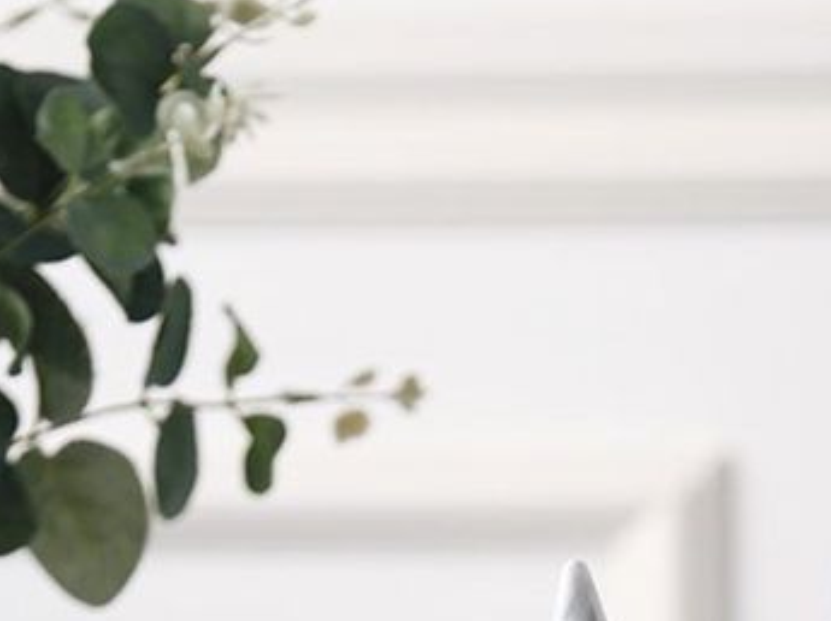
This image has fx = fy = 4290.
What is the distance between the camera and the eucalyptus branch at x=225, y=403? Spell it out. one thousand sixty-eight millimetres
